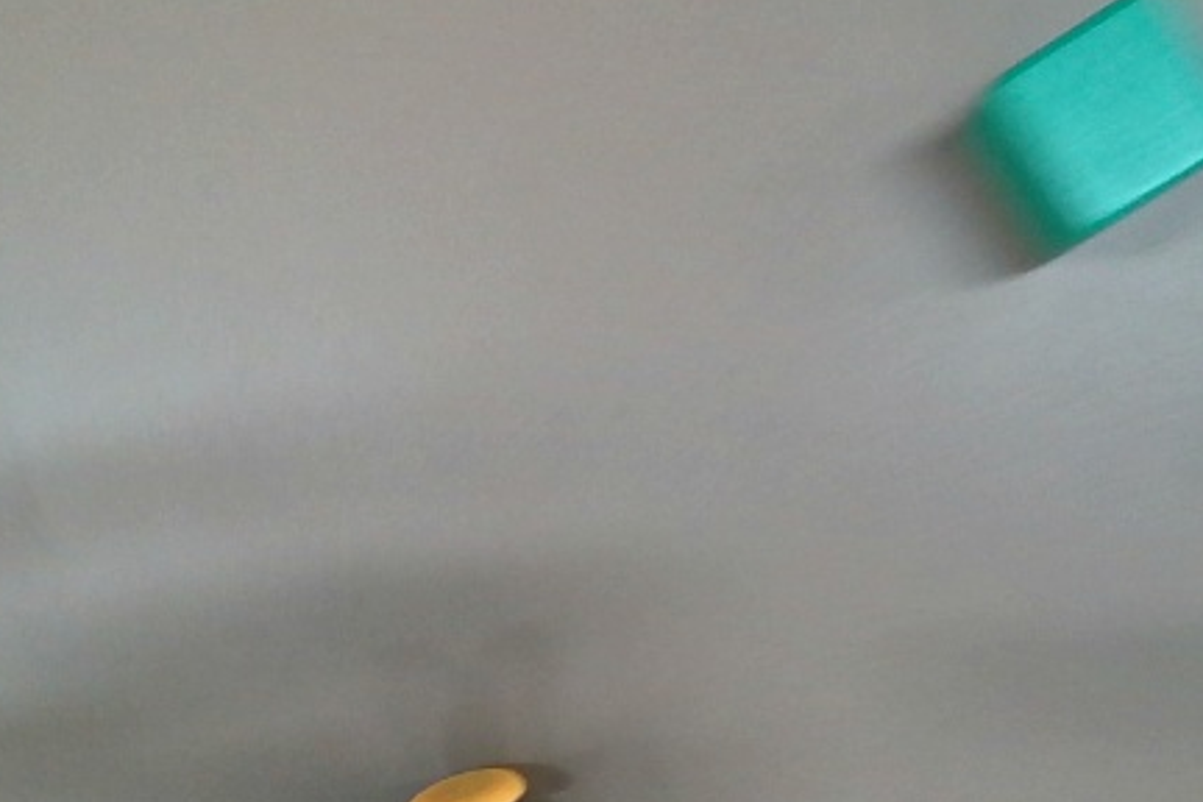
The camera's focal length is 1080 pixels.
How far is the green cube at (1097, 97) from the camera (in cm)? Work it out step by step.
Real size ≈ 4.9 cm
Endpoints: (1059, 37), (1157, 193)
Size in the image = √((1157 - 1059)² + (193 - 37)²) = 184 px
Distance from the camera = focal length · real size / size in the image = 1080 · 4.9 / 184 = 28.8 cm
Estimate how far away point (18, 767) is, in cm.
38.3
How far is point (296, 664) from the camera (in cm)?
36.7
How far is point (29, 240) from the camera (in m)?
0.376
